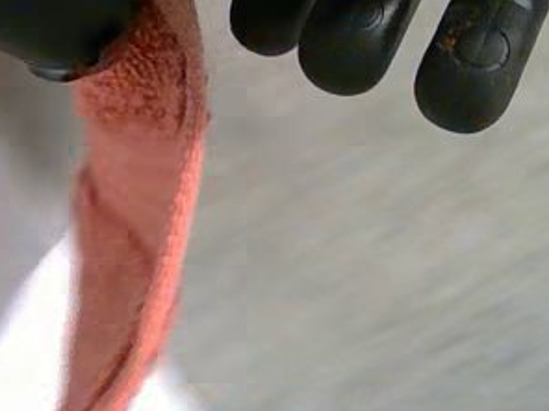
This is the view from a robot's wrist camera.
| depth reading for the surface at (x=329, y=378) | 597 mm |
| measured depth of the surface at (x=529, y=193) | 547 mm |
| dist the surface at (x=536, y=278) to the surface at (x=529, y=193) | 66 mm |
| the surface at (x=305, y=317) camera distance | 584 mm |
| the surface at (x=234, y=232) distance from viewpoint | 569 mm |
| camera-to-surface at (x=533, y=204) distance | 549 mm |
